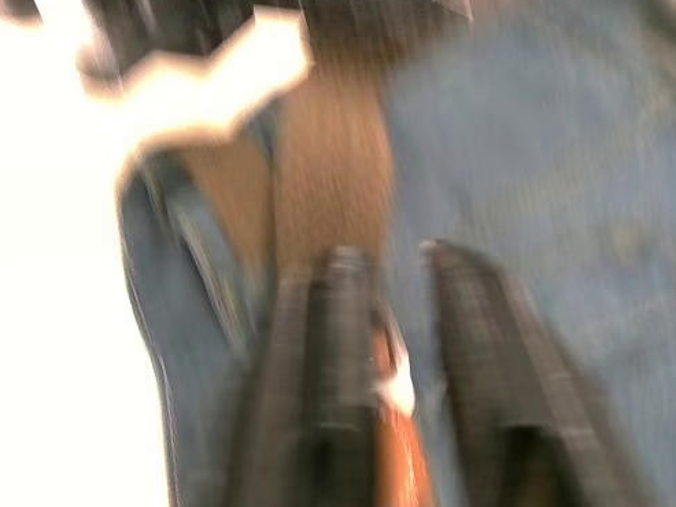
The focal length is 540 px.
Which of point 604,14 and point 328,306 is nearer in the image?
point 328,306

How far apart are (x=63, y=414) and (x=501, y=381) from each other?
18.1 cm

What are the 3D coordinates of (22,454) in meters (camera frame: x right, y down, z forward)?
(-0.106, 0.068, 0.189)

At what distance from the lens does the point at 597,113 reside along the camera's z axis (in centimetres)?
25.1

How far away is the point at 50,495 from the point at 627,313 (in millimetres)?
214

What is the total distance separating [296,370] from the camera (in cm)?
6.5

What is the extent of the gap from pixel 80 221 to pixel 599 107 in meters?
0.25

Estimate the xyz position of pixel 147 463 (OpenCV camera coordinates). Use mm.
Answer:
(-62, 69, 183)

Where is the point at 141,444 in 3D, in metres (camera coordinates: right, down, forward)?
(-0.066, 0.064, 0.187)

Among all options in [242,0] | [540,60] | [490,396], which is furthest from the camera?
[540,60]

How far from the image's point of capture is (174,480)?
0.588 ft

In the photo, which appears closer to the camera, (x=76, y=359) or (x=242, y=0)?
(x=242, y=0)

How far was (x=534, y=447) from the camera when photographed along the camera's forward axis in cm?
6.0

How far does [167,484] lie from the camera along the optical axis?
0.587ft

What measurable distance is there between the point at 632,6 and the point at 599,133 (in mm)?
82

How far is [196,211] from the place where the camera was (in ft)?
0.71

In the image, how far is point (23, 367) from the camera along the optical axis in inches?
8.26

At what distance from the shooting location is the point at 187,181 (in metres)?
0.22

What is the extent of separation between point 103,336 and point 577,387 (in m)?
0.19

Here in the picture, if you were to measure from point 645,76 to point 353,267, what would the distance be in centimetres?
24.9

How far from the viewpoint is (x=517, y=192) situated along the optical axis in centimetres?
22.9

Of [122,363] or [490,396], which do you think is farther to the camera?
[122,363]

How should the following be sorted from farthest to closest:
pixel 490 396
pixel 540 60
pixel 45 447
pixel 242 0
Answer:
1. pixel 540 60
2. pixel 45 447
3. pixel 242 0
4. pixel 490 396
